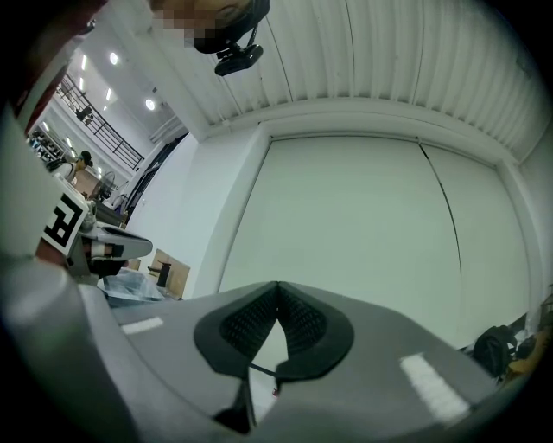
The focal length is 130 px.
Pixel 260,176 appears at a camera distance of 1225 millimetres.
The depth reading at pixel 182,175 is 1422 millimetres.
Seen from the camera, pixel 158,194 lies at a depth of 1481 millimetres.
